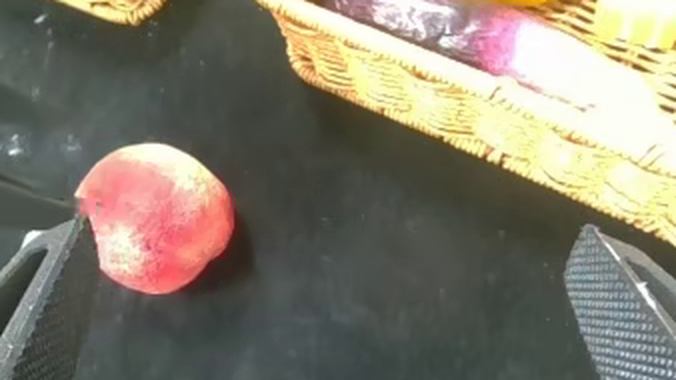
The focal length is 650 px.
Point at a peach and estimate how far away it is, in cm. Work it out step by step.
Position in the image: (155, 217)
Endpoints: (98, 162), (205, 269)
Size in the image = √((205 − 98)² + (269 − 162)²) = 151 px
Physical size ≈ 6.8 cm
Distance from the camera = focal length × physical size ÷ size in the image = 650 × 6.8 ÷ 151 = 29.3 cm
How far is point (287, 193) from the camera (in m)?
0.33
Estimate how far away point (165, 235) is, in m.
0.28
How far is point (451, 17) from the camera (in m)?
0.27
